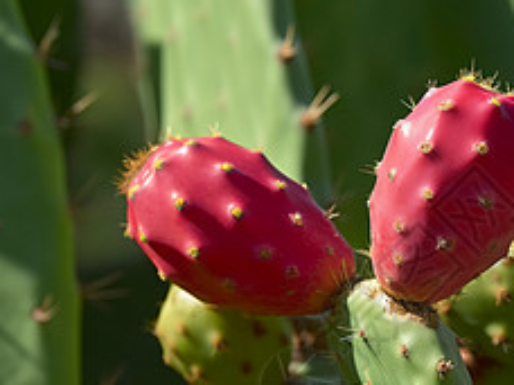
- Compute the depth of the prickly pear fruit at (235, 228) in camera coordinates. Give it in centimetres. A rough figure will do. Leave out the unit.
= 58
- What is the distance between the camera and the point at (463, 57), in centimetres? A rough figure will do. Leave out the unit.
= 95
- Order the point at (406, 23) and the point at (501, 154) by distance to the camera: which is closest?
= point at (501, 154)
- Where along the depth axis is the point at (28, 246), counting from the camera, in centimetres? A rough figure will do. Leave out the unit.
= 74
